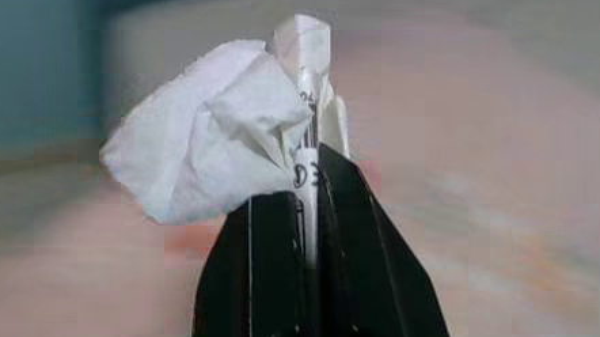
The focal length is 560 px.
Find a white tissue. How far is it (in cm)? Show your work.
Location: (221, 135)
Opposite edges: (102, 149), (342, 103)
Span in the image = √((342 − 102)² + (149 − 103)²) = 244 px
Actual span ≈ 4.4 cm
Distance from the camera = focal length × actual span / span in the image = 560 × 4.4 / 244 = 10.1 cm
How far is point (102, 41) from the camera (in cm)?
100.4
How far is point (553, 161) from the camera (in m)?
0.412
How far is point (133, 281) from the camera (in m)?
0.306
